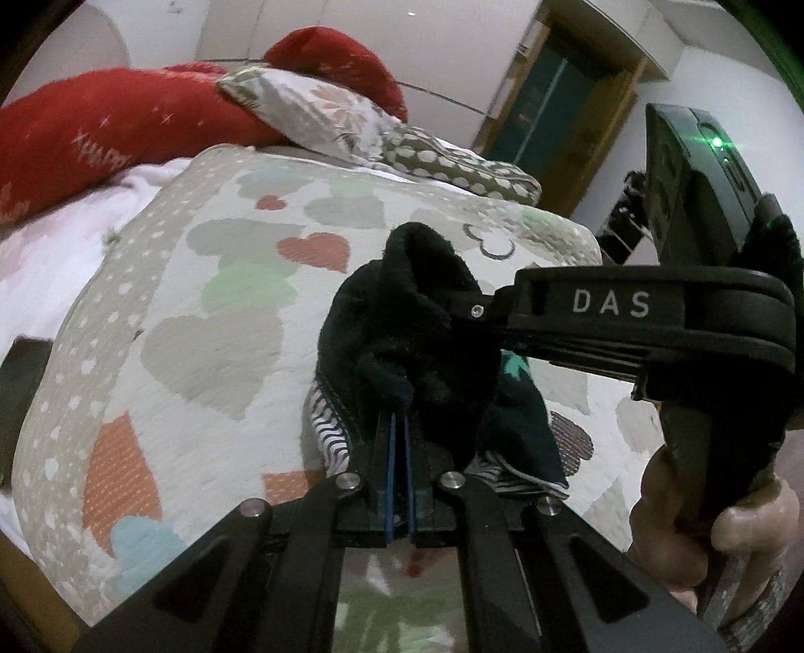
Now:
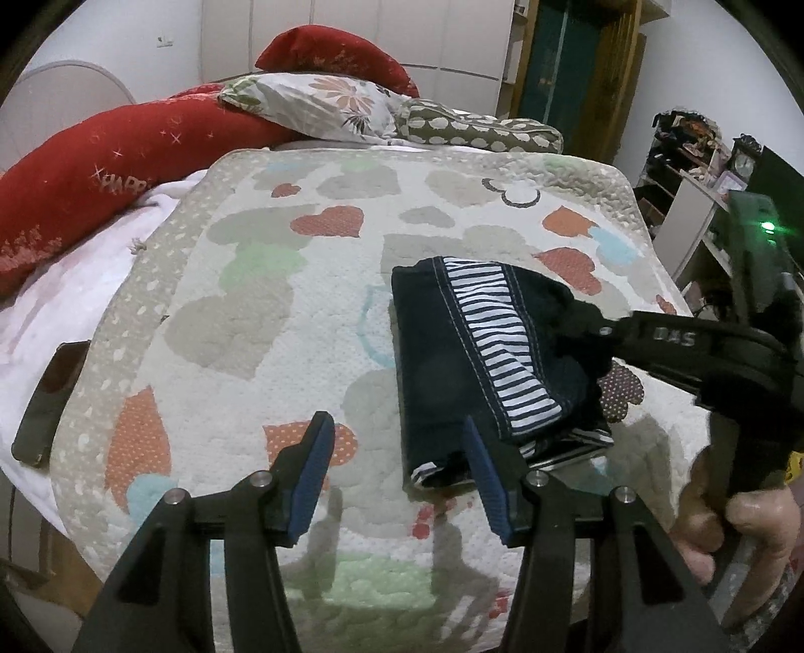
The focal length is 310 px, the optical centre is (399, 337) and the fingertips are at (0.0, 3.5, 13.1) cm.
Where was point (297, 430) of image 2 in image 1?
[296, 479]
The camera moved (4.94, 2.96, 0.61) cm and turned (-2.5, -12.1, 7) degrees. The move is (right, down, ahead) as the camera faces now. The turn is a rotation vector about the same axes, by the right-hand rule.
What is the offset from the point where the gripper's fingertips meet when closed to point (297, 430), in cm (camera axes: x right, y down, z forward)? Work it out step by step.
Same point in image 1: (296, 479)
Lens distortion: large, but it has little effect on this depth
With the camera's turn undone = (296, 479) rotated by (2.5, 12.1, -7) degrees = (382, 465)
Parallax in x = 382 − 297 = 85 px
Pixels from centre = 382 − 399 = -17 px
Depth = (focal length × move right − pixels from centre × move ahead) / parallax = (310 × 4.94 − (-17) × 0.61) / 85 = (1531.4 − (-10.37)) / 85 = 1541.77 / 85 = 18.1 cm
Right of the camera ≈ -6.4 cm
Down from the camera ≈ 5.8 cm
From the fingertips = (right, down, depth) − fingertips = (-6.4, 5.8, 18.1) − (0.0, 3.5, 13.1) = (-6.4, 2.3, 5.0) cm
Would closing now pinch that exact spot? no
